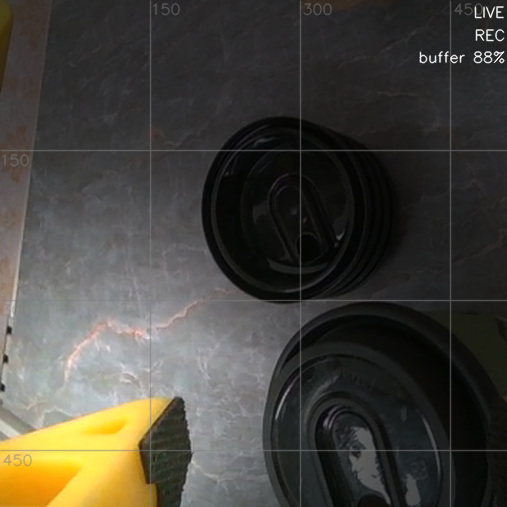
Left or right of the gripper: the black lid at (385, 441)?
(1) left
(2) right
(2) right
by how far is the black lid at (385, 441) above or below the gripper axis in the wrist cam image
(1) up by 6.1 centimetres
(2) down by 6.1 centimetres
(2) down by 6.1 centimetres
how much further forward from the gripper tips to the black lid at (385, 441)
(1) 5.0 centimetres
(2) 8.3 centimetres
(1) 5.0 centimetres
